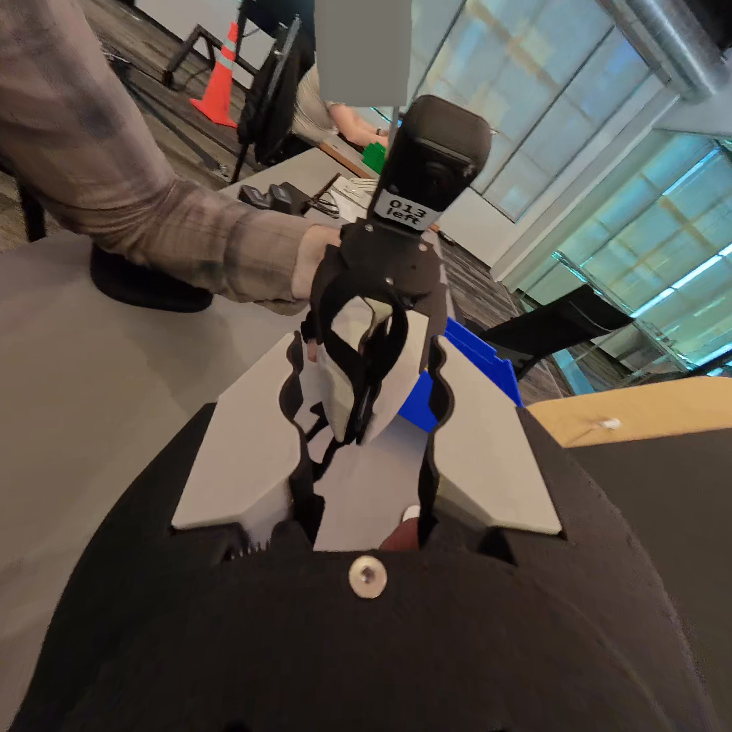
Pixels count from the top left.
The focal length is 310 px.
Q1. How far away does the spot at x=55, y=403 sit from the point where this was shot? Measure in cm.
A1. 25 cm

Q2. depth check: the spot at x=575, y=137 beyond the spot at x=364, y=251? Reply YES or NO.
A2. YES

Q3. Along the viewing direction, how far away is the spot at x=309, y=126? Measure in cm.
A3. 179 cm

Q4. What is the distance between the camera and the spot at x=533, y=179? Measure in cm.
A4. 437 cm

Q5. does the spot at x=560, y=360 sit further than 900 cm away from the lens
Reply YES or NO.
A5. NO

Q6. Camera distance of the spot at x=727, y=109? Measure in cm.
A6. 296 cm

